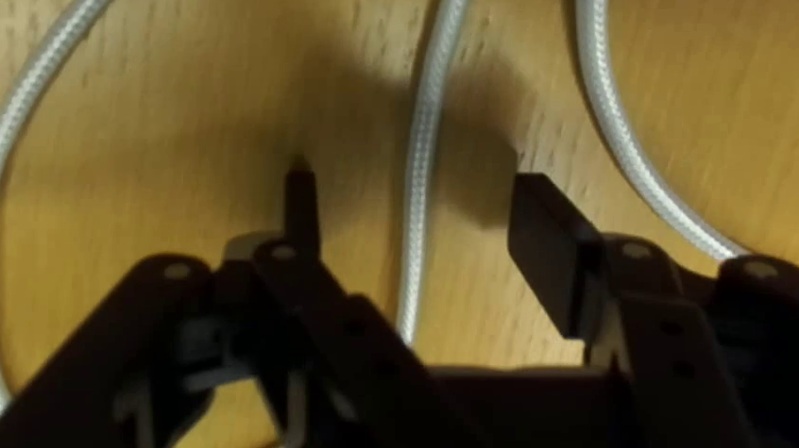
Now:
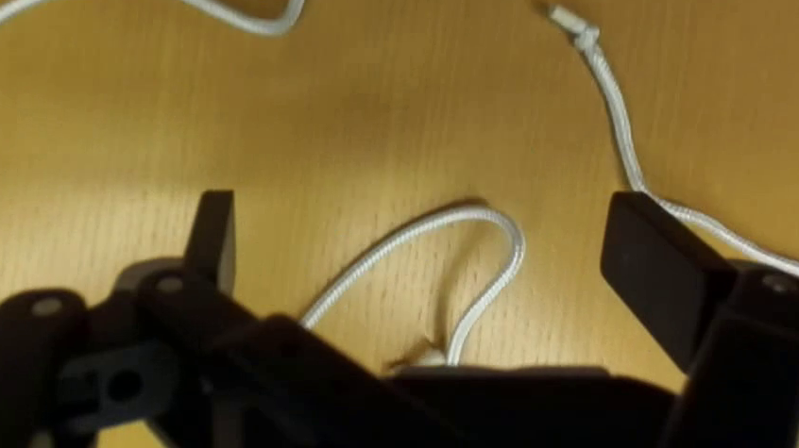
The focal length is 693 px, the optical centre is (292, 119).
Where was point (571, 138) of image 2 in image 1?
out of view
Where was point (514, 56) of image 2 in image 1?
out of view
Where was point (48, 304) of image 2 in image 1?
on the gripper
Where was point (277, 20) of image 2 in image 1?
out of view
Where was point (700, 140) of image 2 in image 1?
out of view
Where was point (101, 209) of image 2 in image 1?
out of view
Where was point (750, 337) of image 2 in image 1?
on the gripper
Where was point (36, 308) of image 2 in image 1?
on the gripper
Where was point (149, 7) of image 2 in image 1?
out of view
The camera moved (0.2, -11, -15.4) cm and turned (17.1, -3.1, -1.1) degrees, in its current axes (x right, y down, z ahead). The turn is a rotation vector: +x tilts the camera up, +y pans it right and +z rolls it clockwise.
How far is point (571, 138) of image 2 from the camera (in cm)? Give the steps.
In image 1: out of view, so can't triangulate
Depth by eye ≈ 31.3 cm
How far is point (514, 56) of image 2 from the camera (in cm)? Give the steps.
In image 1: out of view, so can't triangulate
Depth by eye ≈ 31.1 cm
